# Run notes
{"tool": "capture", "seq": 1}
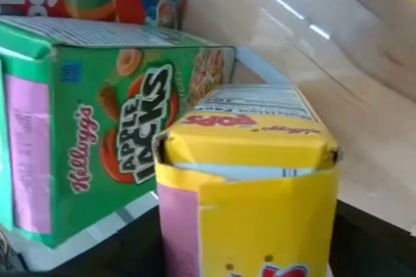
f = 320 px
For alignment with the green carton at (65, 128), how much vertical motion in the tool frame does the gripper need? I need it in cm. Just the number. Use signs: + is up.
2.9
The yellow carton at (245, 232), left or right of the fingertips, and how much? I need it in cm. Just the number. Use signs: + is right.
-0.5
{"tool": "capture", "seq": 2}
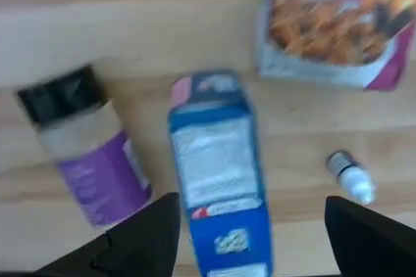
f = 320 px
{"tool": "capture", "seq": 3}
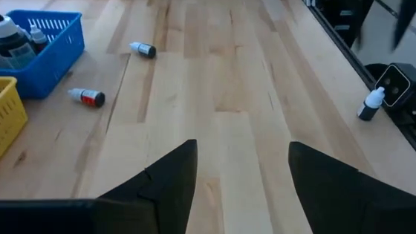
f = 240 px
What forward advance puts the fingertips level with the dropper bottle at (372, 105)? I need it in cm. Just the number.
17.9
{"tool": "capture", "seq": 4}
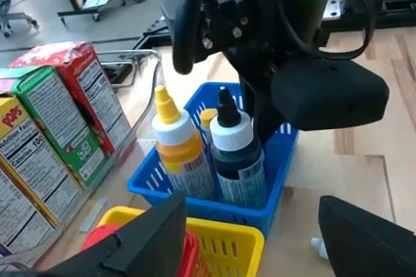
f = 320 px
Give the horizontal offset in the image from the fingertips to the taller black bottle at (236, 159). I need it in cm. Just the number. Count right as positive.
-0.2
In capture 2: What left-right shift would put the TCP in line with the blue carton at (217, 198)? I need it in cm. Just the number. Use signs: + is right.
-1.4
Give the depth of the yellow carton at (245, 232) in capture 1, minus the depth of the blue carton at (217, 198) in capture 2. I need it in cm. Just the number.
-9.2
